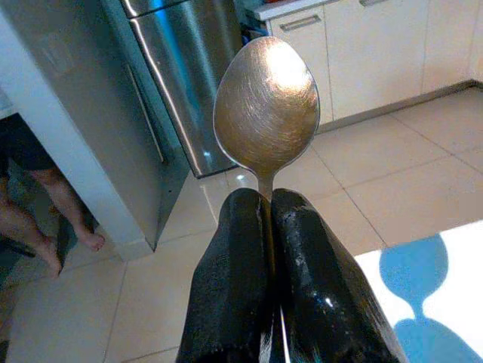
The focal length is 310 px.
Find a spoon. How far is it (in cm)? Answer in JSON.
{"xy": [266, 106], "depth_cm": 12.2}
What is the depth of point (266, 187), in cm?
11.9
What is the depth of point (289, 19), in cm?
120.9
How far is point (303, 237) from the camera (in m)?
0.068
